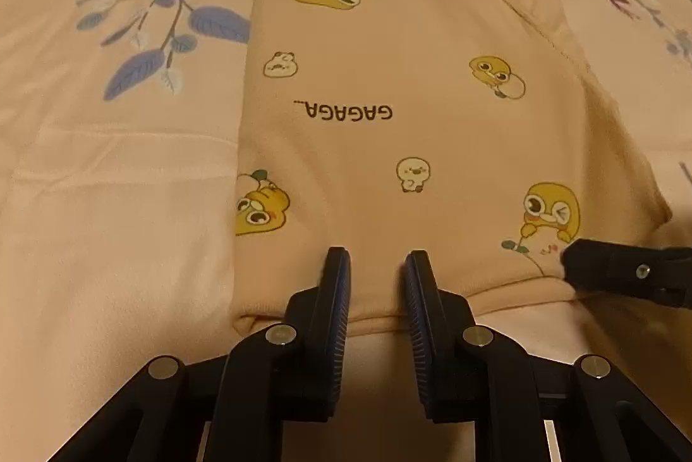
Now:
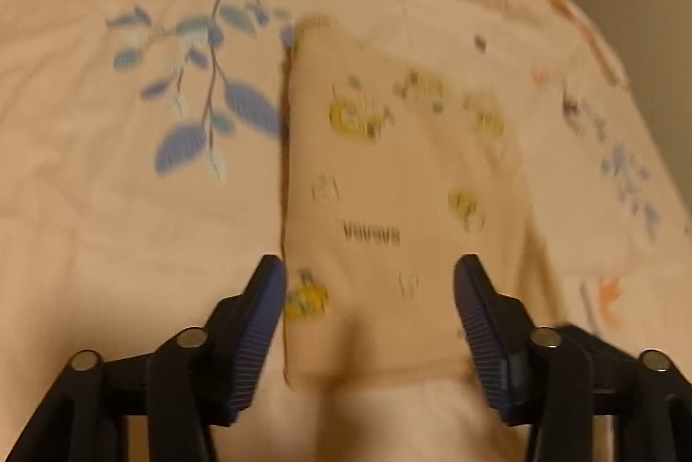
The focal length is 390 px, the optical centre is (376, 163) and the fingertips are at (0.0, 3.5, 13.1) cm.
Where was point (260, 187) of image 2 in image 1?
[219, 89]
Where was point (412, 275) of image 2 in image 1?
[417, 163]
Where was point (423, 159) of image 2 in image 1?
[424, 21]
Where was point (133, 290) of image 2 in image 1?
[60, 216]
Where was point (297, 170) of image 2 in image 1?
[252, 57]
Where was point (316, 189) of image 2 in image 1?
[272, 65]
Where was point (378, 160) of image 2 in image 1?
[358, 24]
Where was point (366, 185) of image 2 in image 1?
[343, 52]
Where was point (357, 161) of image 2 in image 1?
[326, 26]
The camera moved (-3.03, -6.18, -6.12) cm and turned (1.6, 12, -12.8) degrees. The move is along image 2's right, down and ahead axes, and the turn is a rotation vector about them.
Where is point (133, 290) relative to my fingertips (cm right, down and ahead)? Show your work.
Match in image 1: (60, 216)
Lens distortion: too large to triangulate
Depth ≈ 14.0 cm
Right of the camera ≈ -10.6 cm
Down from the camera ≈ 5.5 cm
From the fingertips = (right, down, depth) - fingertips = (-10.6, 5.5, 14.0) - (0.0, 3.5, 13.1) = (-10.6, 2.0, 0.9) cm
Between the fingers? no
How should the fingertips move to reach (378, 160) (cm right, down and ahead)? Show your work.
Match in image 1: (358, 24)
Lens distortion: small
Corrected for the turn = (358, 24) rotated by (-1.6, -12, 12.8) degrees = (306, 23)
Parallax in y = 23 - 160 = -137 px
Pixels from centre = 23 - 163 = -140 px
Depth = (focal length · move down - pixels from centre · move ahead) / parallax = (390 · (-6.18) - (-140) · (-6.12)) / (-137) = (-2410.2 - 856.8) / (-137) = -3267 / (-137) = 23.8 cm
Right of the camera = (x - centre x) · depth / focal length = (378 - 376) · 23.8 / 390 = 0.1 cm
Down from the camera = (y - centre y) · depth / focal length = (160 - 163) · 23.8 / 390 = -0.2 cm
From the fingertips = (right, down, depth) - fingertips = (0.1, -0.2, 23.8) - (0.0, 3.5, 13.1) = (0.1, -3.7, 10.7) cm
Between the fingers? no
